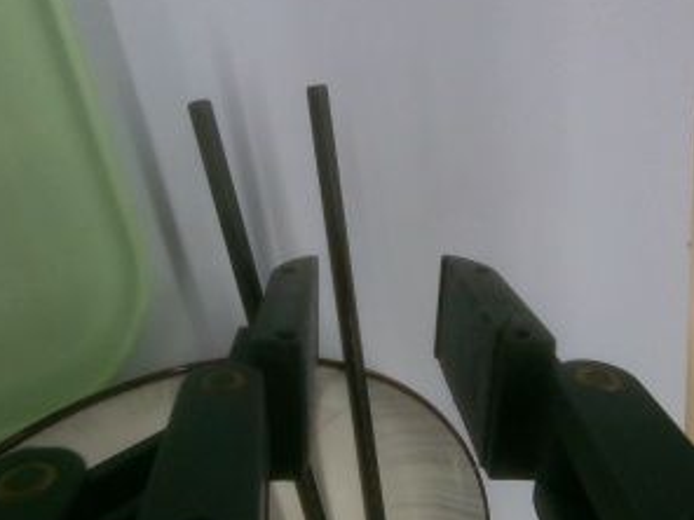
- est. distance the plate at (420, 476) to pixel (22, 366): 11.7 centimetres.
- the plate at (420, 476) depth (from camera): 16.1 centimetres.
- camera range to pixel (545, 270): 19.6 centimetres.
